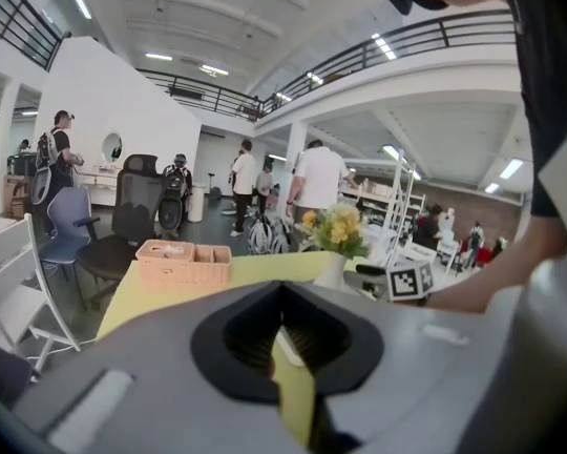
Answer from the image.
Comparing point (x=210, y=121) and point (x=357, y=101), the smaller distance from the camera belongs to point (x=357, y=101).
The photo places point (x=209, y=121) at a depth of 3.3 m.
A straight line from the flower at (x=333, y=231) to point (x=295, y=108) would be 3.1 m long.
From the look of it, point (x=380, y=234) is 1.7 m from the camera.
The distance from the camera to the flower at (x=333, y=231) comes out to 0.4 m.
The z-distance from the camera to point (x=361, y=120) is 2.6 m.
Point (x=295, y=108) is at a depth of 2.5 m.
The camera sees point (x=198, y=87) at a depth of 2.8 m.
